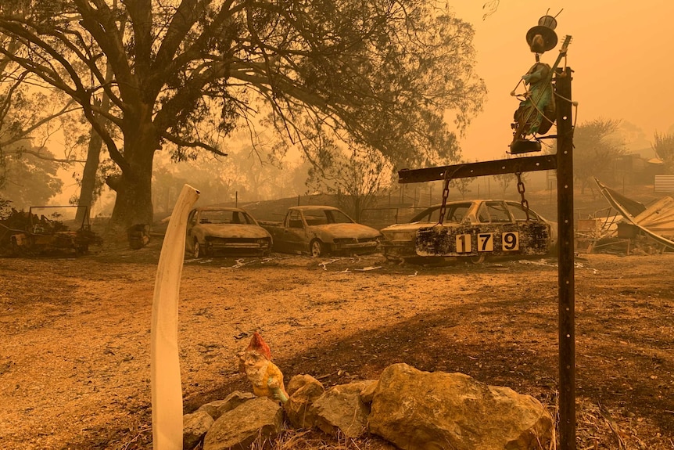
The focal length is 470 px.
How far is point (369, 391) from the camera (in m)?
3.16
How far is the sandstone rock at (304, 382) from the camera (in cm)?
363.7
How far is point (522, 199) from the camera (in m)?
2.52
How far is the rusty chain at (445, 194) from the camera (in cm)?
264.3
